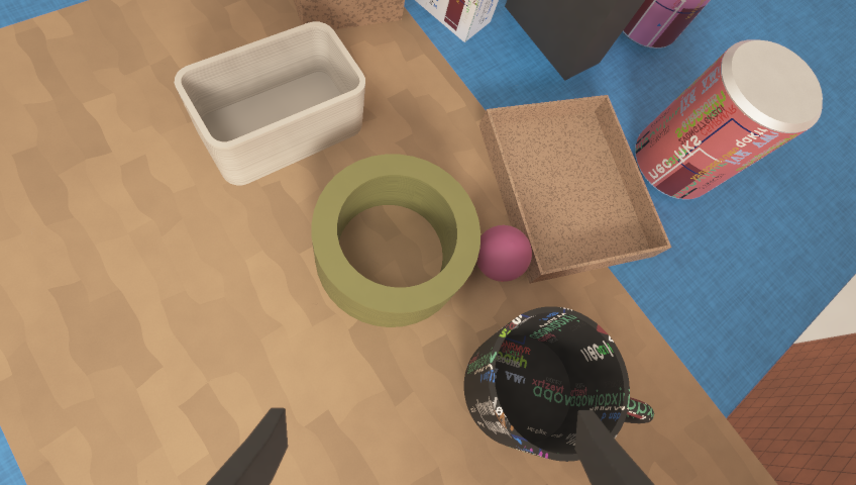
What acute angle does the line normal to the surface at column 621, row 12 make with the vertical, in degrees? 90
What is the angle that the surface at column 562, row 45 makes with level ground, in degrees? 90
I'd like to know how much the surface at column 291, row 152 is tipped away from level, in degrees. 90
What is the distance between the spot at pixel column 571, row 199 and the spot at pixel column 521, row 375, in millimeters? 147
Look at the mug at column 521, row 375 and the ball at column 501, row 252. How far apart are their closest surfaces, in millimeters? 32
